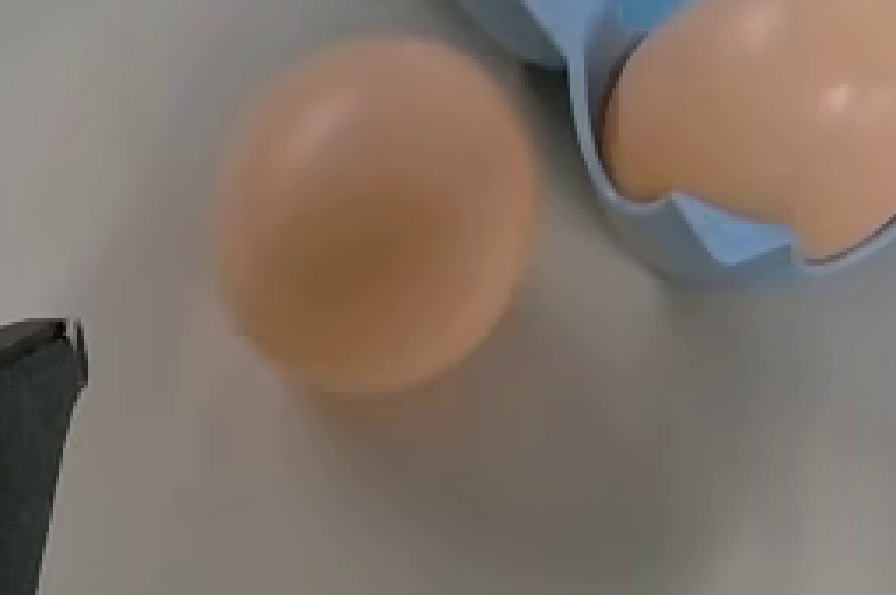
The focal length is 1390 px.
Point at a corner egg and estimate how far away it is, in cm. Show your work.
Location: (376, 208)
Edge pixels: (378, 36), (378, 393)
Apparent size = 393 - 36 = 357 px
True size ≈ 4.4 cm
Depth = focal length * true size / apparent size = 1390 * 4.4 / 357 = 17.1 cm
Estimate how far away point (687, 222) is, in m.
0.181
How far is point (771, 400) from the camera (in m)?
0.190
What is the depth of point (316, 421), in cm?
17.3
